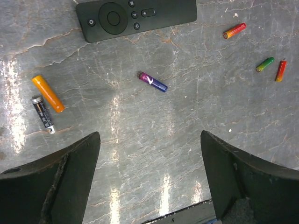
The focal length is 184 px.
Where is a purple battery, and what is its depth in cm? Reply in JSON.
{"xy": [153, 82], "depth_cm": 24.2}
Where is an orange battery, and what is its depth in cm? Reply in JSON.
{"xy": [47, 93], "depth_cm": 18.9}
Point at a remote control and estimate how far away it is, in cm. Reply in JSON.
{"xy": [135, 18], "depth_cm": 20.8}
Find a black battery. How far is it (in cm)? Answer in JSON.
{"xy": [43, 114], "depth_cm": 19.2}
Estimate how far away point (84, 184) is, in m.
0.116
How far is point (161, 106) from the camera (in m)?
0.269
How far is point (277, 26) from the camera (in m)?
0.345
